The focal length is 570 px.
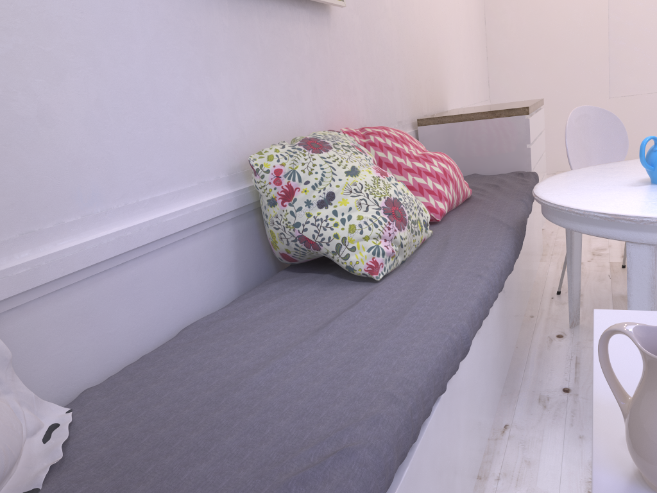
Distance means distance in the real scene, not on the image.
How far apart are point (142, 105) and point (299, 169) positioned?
0.50m

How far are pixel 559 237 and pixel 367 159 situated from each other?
2.17 m

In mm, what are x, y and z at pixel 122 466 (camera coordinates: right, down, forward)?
(-331, 354, 917)

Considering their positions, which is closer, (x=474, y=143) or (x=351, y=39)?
(x=351, y=39)

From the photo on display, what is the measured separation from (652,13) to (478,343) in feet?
17.6

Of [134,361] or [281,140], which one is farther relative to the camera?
[281,140]

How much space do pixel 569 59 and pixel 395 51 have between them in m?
3.27

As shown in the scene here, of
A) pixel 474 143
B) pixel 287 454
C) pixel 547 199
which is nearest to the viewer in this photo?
pixel 287 454

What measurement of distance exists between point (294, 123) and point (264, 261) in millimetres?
568

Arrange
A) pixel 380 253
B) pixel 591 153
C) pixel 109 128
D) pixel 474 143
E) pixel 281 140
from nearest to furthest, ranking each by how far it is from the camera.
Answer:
pixel 109 128, pixel 380 253, pixel 281 140, pixel 591 153, pixel 474 143

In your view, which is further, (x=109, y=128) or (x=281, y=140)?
(x=281, y=140)

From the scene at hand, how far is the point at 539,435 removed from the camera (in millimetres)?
1646

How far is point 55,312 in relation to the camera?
3.96ft

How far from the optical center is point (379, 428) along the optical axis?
3.04 feet

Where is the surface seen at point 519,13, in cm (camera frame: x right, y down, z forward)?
(194, -237, 579)

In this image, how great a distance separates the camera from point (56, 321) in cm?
121

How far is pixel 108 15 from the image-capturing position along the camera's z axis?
1350mm

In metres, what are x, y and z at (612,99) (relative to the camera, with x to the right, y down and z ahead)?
(2.82, -1.46, 5.66)

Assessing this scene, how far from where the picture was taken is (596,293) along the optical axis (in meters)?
2.64

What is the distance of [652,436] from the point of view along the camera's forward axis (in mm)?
497

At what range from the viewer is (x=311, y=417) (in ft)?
3.24

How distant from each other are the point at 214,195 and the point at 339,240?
0.40m

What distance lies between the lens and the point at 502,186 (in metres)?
2.91
